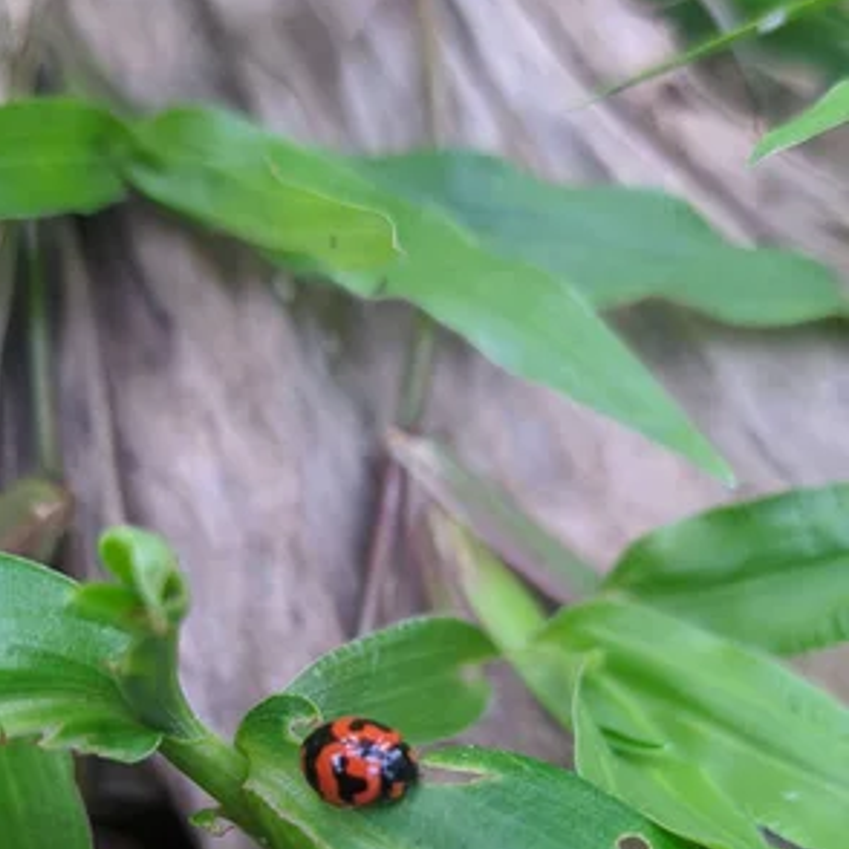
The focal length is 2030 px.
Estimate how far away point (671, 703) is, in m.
0.117
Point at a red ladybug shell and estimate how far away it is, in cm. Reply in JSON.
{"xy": [359, 763], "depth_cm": 10.0}
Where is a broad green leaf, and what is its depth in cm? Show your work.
Position in the image: (414, 267)
Edge pixels: (148, 122), (726, 469)
Span in the image = √((726 − 148)² + (469 − 122)²) = 674 px
Physical span ≈ 4.2 cm
Depth = focal length × physical span ÷ span in the image = 2030 × 4.2 ÷ 674 = 12.6 cm
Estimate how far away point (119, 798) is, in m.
0.133
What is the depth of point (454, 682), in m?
0.120
